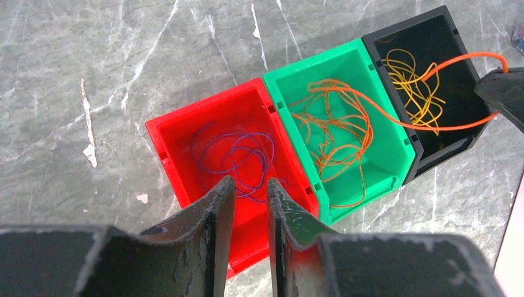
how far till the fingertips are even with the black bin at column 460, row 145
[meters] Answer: 0.143
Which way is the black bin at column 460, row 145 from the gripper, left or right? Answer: right
